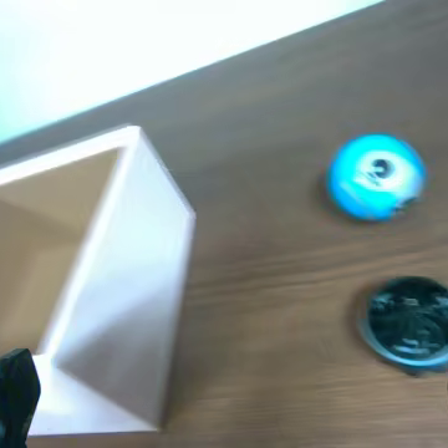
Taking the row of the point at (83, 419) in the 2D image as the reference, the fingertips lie above it.
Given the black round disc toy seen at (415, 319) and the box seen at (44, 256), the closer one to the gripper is the black round disc toy.
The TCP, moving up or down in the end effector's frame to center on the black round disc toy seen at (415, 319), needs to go 62 mm down.
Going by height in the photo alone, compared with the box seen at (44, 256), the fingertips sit lower.
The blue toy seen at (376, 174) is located 195 mm from the end effector's fingertips.
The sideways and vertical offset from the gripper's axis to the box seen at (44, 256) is 198 mm left and 135 mm down.
